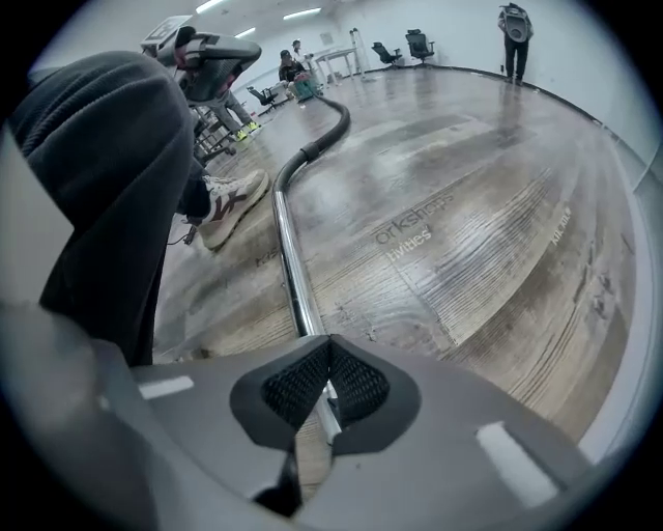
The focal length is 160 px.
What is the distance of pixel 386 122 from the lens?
17.52 inches

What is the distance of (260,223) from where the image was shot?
366 millimetres

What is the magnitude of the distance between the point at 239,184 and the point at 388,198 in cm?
38.7

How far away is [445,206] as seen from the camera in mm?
217

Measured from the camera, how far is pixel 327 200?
1.039ft

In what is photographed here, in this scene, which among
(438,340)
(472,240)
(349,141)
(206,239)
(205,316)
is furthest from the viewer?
(349,141)

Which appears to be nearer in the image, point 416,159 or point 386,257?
point 386,257

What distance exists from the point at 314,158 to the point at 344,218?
0.999ft

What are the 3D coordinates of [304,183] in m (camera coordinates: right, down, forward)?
(-0.071, -0.205, 0.386)

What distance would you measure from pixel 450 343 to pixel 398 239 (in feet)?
0.499

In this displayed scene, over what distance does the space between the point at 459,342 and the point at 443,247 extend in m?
0.123

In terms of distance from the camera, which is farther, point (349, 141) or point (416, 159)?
point (349, 141)

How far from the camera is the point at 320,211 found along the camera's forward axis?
30.8 centimetres

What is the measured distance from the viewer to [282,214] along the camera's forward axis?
0.306 metres

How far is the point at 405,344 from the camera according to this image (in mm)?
155

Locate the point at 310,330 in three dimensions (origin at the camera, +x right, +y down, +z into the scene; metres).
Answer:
(-0.026, 0.085, 0.184)

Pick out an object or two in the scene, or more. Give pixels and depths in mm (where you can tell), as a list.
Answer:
- brown wood-look plank floor (487, 156)
- black ribbed vacuum hose (340, 130): 483 mm

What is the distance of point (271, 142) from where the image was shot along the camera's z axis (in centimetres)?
78.0
